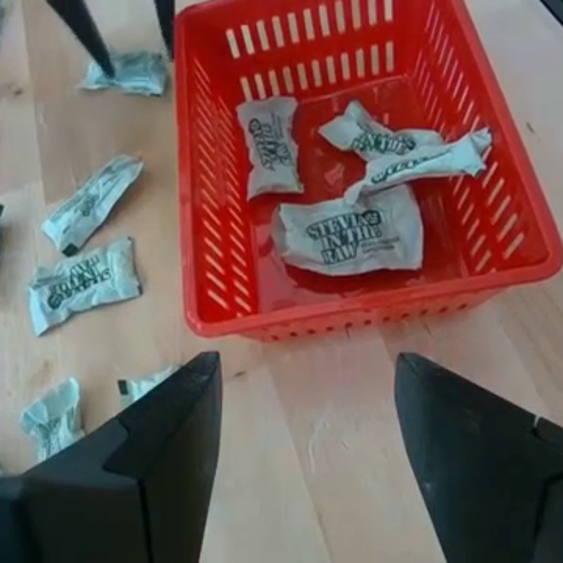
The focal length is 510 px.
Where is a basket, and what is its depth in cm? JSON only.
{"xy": [390, 53], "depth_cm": 23.6}
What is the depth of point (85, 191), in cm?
25.1
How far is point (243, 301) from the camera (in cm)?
19.9
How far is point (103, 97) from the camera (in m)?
0.290
